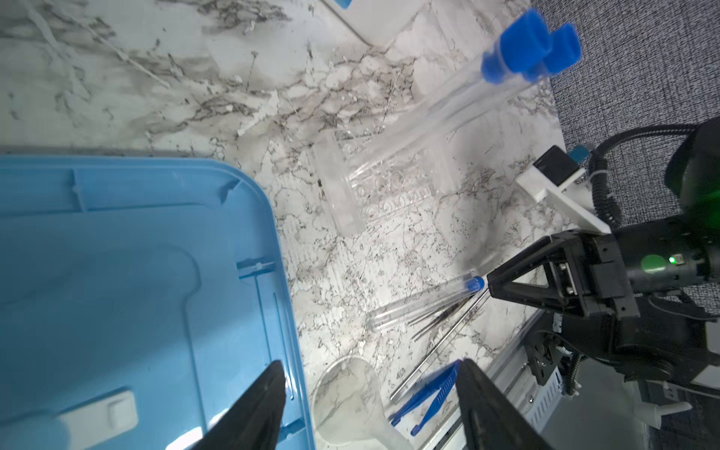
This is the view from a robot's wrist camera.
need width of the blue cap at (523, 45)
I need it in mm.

I'd estimate 15 millimeters.

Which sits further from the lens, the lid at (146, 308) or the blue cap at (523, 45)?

Farther: the lid

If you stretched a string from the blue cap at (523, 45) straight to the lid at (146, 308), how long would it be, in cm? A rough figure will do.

It comes to 21 centimeters.

